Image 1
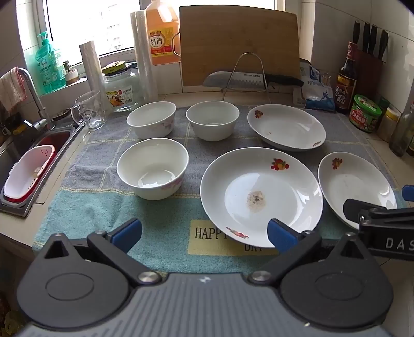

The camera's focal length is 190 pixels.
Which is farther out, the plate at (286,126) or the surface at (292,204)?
plate at (286,126)
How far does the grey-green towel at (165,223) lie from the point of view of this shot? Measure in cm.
26.9
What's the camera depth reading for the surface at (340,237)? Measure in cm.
22.7
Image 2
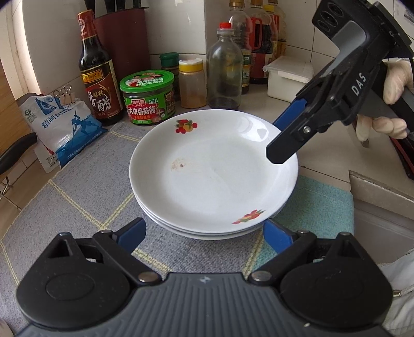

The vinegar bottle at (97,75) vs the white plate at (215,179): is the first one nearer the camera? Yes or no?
No.
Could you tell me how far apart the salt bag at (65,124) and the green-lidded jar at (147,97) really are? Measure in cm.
15.8
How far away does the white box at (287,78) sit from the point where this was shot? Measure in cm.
36.0
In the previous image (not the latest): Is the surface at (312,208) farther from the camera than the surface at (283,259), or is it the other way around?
surface at (312,208)
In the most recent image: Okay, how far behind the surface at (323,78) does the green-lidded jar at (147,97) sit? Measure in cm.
15.1
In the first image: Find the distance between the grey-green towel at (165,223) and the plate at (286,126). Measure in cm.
34.5
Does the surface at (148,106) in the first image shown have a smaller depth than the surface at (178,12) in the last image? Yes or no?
No.
